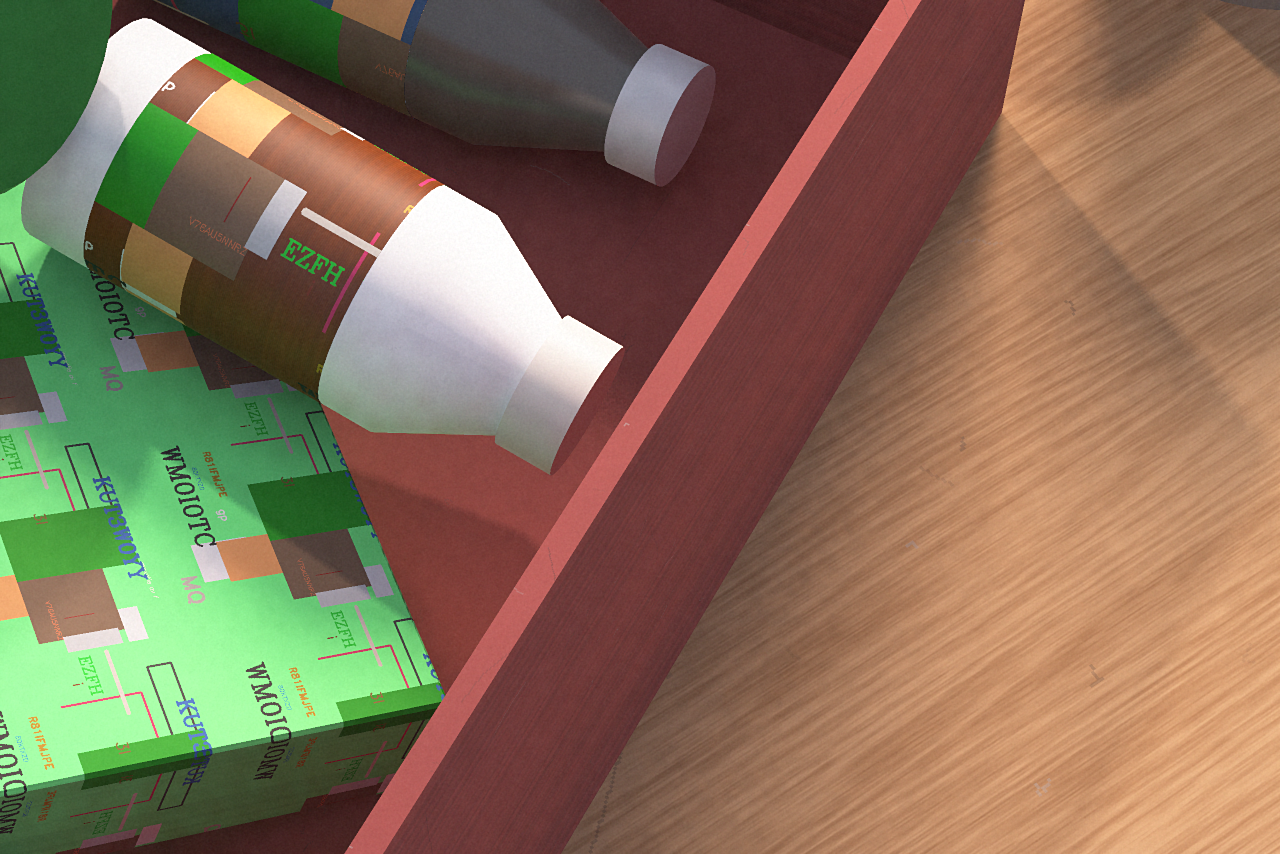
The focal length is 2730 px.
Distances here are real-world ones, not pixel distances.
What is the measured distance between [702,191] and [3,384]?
179 millimetres

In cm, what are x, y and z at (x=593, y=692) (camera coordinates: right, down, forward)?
(-0.9, 5.1, 52.6)

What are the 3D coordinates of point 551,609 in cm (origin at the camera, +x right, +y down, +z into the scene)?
(-1.5, 3.1, 46.7)

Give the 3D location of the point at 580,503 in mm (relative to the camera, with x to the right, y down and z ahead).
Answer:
(-10, 13, 469)

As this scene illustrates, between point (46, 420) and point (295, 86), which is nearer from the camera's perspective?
point (46, 420)

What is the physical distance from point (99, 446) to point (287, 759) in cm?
7.5

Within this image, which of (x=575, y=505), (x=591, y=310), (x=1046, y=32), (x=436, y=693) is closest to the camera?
(x=575, y=505)

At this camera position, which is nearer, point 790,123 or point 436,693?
point 436,693

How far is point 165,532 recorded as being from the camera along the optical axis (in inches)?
21.35

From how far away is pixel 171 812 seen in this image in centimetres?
53.1

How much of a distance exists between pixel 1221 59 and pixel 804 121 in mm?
106

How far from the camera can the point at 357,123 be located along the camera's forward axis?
65.5 centimetres

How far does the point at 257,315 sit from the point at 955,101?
0.545 ft

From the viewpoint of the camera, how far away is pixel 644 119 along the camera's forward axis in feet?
2.01

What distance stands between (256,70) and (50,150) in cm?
13.9

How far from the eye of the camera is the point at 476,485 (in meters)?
0.60

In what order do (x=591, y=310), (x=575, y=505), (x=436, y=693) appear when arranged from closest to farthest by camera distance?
1. (x=575, y=505)
2. (x=436, y=693)
3. (x=591, y=310)

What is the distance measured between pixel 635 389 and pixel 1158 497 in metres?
0.12

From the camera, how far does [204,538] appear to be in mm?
545

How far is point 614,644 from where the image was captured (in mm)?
524

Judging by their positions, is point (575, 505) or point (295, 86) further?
point (295, 86)

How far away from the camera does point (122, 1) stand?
674mm

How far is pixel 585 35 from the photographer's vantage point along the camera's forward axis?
618mm
